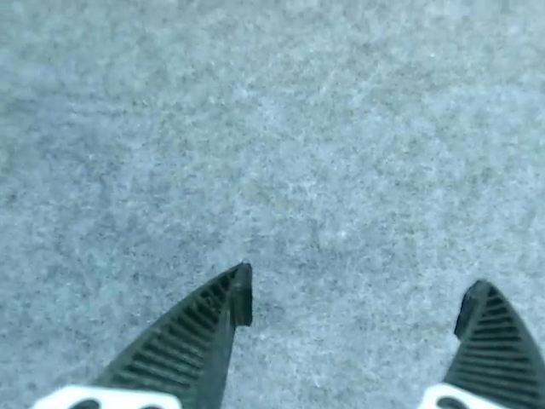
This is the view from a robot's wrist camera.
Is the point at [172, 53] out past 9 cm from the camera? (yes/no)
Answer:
yes
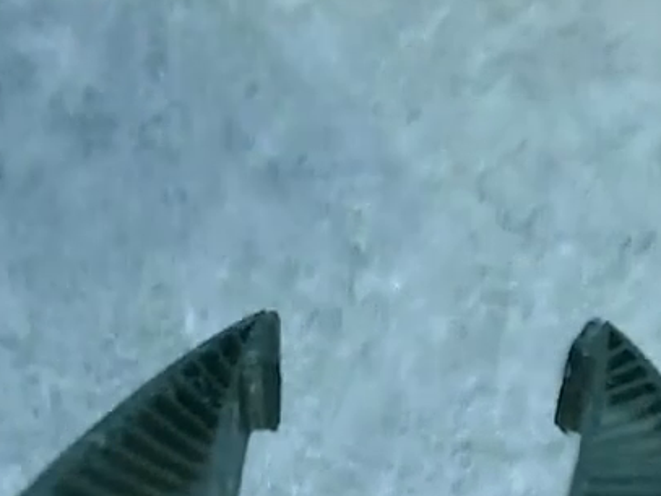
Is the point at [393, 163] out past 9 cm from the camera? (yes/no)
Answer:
yes
